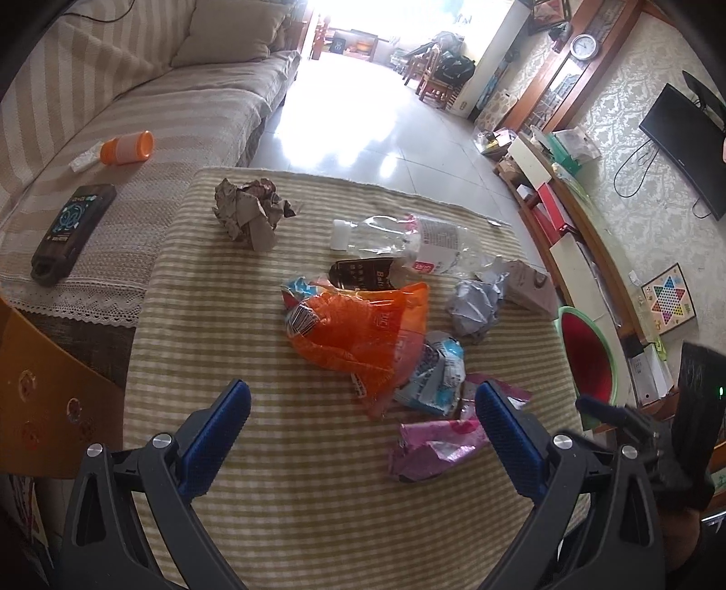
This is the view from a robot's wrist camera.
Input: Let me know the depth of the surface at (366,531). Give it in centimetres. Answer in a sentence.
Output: The surface at (366,531) lies at roughly 17.0 cm from the camera.
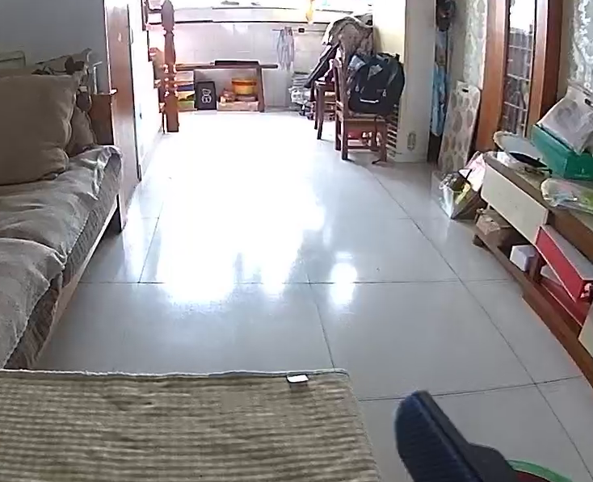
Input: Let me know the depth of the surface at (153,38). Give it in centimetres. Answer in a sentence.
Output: The surface at (153,38) lies at roughly 355.4 cm from the camera.
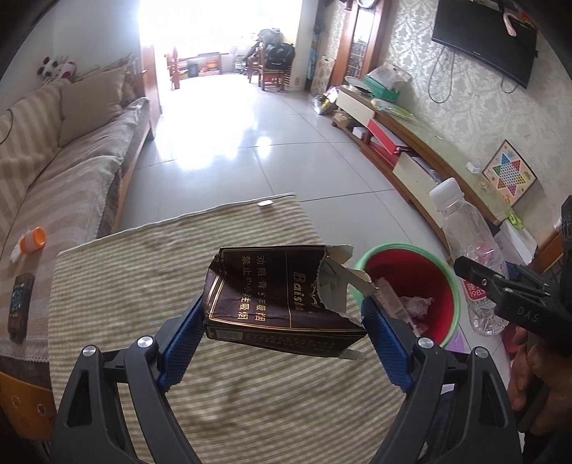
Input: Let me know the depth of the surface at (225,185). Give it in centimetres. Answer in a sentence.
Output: The surface at (225,185) lies at roughly 111.3 cm from the camera.
